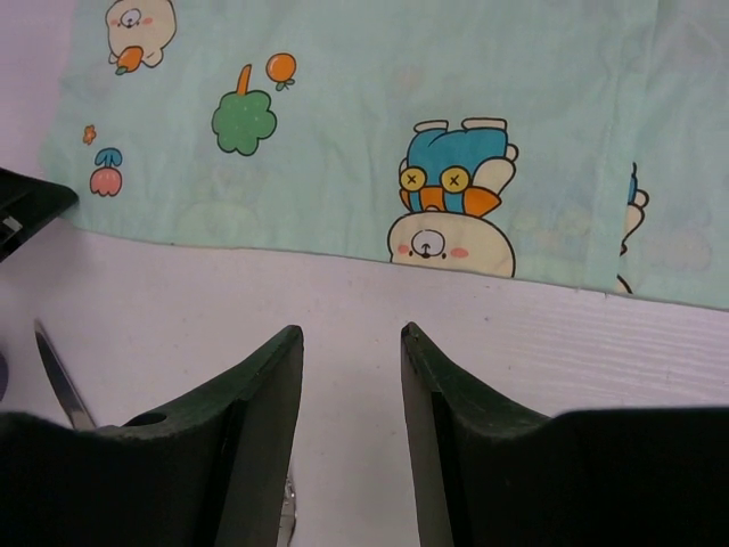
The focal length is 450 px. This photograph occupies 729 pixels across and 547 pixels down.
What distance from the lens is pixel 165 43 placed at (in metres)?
0.34

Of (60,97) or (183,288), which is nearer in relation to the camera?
(183,288)

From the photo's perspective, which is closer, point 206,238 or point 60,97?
point 206,238

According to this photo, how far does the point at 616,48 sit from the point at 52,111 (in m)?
0.42

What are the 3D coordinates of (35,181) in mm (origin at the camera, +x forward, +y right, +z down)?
(326, -242, -70)

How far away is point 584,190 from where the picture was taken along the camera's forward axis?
23.1cm

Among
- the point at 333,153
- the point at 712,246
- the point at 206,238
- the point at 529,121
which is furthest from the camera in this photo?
the point at 206,238

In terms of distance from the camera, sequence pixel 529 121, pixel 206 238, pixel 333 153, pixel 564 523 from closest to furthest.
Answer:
1. pixel 564 523
2. pixel 529 121
3. pixel 333 153
4. pixel 206 238

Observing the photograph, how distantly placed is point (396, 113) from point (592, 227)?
0.421ft

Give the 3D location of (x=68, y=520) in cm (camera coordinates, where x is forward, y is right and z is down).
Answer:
(3.9, -2.6, 2.1)

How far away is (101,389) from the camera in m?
0.33

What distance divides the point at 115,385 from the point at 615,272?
0.34m

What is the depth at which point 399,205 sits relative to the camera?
0.27m

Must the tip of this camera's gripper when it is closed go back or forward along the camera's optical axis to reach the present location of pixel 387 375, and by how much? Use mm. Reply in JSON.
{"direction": "forward", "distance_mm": 111}

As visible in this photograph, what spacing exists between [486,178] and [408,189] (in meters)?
0.04

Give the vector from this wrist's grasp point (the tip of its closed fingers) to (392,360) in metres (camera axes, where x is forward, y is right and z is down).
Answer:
(0.111, 0.020, 0.029)

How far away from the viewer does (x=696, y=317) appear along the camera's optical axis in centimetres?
21.1

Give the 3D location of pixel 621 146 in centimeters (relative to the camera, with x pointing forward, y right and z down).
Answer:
(22.7, 12.9, -6.6)

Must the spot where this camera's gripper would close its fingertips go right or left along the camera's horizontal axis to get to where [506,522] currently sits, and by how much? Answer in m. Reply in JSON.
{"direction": "right", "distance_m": 0.020}

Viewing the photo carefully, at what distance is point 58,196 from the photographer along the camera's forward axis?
33.8 cm

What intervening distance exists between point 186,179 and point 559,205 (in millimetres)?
248

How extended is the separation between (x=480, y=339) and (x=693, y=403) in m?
0.10

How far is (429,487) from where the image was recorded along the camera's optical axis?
8.2cm

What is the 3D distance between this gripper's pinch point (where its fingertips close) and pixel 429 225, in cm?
12.6

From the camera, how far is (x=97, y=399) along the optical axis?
33.5cm

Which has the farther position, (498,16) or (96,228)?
(96,228)

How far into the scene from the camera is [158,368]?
1.040 feet
